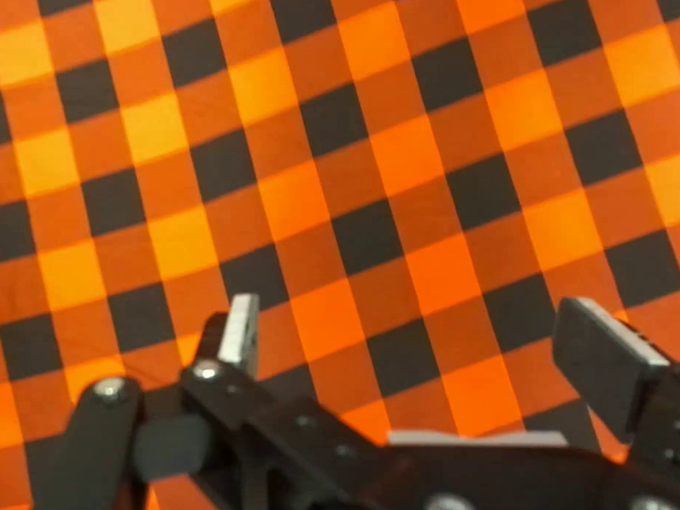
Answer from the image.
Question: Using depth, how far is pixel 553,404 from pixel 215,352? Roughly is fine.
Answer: 29 cm

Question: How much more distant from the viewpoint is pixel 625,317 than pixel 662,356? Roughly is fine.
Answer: 23 cm

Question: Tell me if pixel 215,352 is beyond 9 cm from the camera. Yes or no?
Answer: yes

